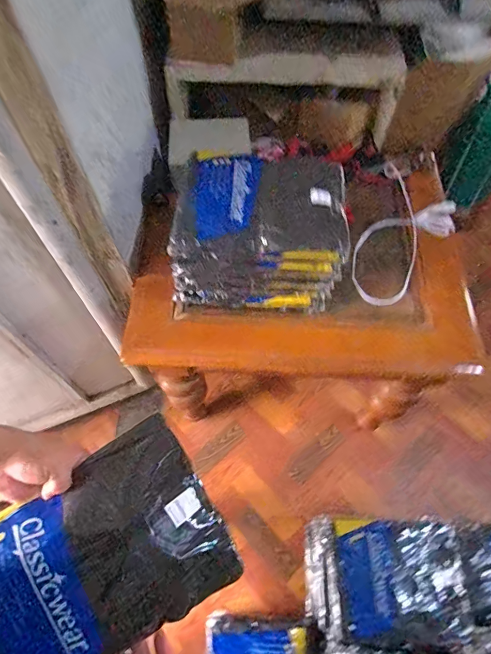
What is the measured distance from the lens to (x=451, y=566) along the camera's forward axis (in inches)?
33.87

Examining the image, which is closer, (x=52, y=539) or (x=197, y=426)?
(x=52, y=539)

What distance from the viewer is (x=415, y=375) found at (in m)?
0.813

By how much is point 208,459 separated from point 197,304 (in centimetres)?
67.0

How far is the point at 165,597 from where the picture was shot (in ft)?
1.407

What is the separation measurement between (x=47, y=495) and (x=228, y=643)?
75.3cm

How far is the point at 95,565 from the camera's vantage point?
0.414 m

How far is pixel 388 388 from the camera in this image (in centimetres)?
96.4

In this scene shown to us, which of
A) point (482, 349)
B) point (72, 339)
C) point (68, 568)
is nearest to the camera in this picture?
point (68, 568)

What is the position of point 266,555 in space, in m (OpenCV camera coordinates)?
(0.060, 0.642, 1.141)

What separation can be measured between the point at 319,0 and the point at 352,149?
301 millimetres

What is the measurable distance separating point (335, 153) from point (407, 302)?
1.406 feet

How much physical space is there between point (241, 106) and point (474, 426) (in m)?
1.223

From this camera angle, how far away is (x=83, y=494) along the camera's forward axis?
0.446 m

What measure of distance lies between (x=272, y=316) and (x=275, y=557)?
741 mm

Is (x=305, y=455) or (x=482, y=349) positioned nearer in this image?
(x=305, y=455)

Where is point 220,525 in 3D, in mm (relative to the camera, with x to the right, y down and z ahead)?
(-28, 220, 450)

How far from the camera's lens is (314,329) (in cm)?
81.8

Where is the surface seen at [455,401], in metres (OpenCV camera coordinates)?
(0.740, 0.264, 1.434)

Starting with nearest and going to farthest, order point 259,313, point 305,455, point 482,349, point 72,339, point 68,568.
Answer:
1. point 68,568
2. point 259,313
3. point 72,339
4. point 305,455
5. point 482,349

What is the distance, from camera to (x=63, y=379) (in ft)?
3.601

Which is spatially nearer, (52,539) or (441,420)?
(52,539)

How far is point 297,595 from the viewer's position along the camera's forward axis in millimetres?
1091
